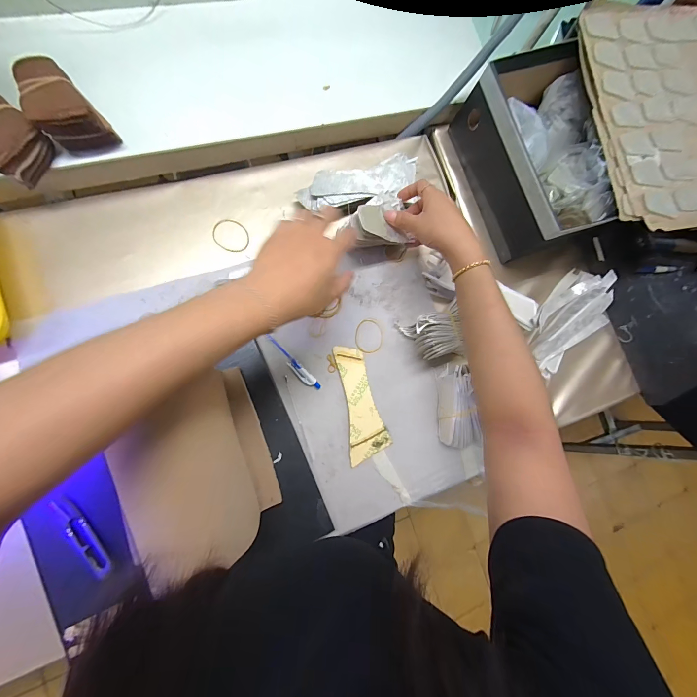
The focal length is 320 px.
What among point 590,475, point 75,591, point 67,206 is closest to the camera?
point 75,591

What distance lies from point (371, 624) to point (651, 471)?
167.9 centimetres

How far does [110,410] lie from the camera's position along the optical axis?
182 mm

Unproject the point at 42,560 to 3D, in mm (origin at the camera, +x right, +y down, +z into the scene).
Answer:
(-330, 228, 340)

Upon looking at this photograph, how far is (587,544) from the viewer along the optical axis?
9.02 inches

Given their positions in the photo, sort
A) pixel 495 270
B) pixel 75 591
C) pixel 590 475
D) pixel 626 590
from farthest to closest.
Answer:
1. pixel 626 590
2. pixel 590 475
3. pixel 495 270
4. pixel 75 591

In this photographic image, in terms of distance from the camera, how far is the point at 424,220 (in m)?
0.382

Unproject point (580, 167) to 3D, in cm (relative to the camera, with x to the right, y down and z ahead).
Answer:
(33.0, -25.7, 44.8)

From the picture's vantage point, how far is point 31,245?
1.295 feet

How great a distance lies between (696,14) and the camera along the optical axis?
0.463 meters

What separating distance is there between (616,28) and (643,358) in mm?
479

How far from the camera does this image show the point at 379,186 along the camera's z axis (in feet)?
1.473

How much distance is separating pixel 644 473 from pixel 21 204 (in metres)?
2.002

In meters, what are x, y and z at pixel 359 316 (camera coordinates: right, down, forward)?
(0.016, -0.047, 0.458)

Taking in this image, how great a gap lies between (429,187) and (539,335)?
28.3 centimetres

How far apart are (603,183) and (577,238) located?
10.6 centimetres

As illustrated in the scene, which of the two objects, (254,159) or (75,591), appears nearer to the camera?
(75,591)

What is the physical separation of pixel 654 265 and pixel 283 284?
0.625m

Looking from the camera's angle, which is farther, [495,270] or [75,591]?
[495,270]

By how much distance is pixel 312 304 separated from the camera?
0.910 feet

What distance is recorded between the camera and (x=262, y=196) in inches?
18.11

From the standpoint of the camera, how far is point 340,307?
45.5cm
